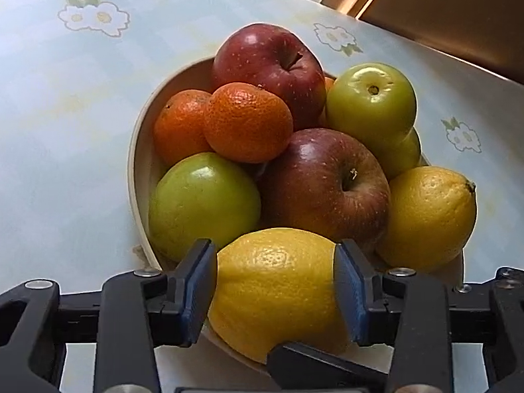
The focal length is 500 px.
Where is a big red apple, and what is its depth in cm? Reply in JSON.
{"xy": [268, 57], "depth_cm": 24.1}
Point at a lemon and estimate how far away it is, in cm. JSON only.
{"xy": [272, 297], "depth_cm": 15.2}
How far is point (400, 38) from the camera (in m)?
0.465
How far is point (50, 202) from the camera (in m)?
0.205
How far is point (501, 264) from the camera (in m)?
0.328
